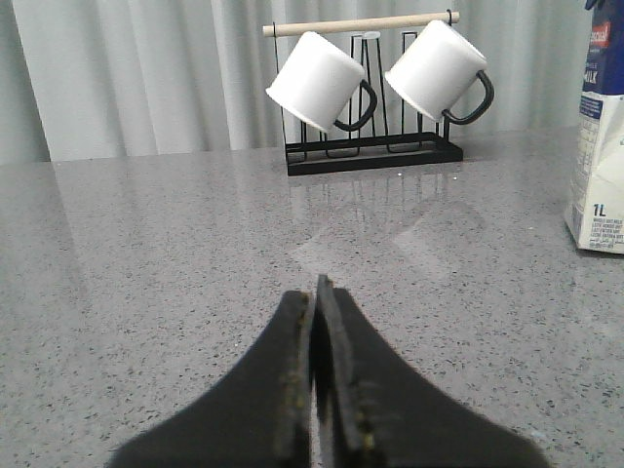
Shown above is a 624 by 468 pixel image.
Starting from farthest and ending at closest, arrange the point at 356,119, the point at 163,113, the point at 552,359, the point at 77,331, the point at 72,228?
1. the point at 163,113
2. the point at 356,119
3. the point at 72,228
4. the point at 77,331
5. the point at 552,359

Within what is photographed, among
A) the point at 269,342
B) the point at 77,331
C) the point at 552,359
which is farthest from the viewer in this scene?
the point at 77,331

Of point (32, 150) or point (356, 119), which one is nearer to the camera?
point (356, 119)

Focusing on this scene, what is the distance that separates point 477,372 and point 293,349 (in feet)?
0.615

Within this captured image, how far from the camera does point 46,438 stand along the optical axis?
0.737ft

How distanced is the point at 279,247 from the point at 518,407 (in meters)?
0.232

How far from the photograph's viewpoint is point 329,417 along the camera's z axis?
0.088 meters

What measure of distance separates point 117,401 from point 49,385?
46 mm

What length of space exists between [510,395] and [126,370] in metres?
0.201

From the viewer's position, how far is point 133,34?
72.3cm

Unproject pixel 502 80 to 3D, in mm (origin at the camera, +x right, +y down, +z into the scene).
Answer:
(305, -212, 775)

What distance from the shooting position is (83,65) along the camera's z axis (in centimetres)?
73.4

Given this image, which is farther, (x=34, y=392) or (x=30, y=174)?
(x=30, y=174)

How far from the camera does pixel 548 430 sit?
8.16 inches

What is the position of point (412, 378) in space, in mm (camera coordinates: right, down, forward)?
(16, 27, 77)

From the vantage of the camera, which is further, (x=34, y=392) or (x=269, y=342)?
(x=34, y=392)

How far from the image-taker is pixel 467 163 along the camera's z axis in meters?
0.611

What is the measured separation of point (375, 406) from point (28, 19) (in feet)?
2.715

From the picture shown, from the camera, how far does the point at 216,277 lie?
364 millimetres

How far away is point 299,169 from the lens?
61.3cm

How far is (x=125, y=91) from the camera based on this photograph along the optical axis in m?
0.755

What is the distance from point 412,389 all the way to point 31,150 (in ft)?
2.881

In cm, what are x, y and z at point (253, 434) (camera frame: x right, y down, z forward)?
(-0.8, 2.8, 6.1)
